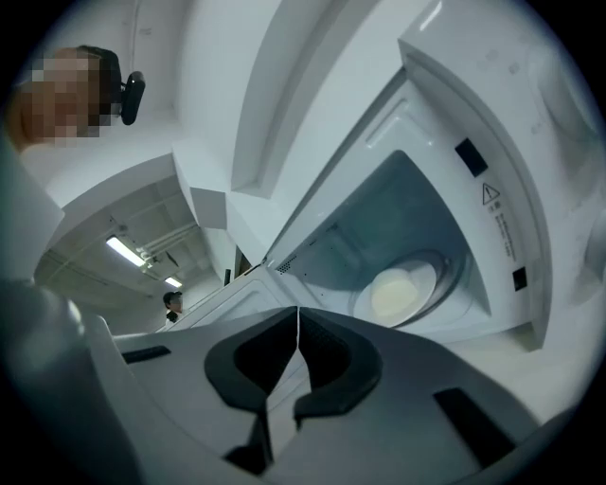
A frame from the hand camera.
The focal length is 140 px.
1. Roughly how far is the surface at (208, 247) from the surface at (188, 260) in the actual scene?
142cm
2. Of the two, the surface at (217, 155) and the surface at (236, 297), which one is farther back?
the surface at (217, 155)
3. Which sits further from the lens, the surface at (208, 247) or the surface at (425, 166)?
the surface at (208, 247)
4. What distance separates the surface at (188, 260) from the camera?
349cm
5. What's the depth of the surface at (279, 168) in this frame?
62cm
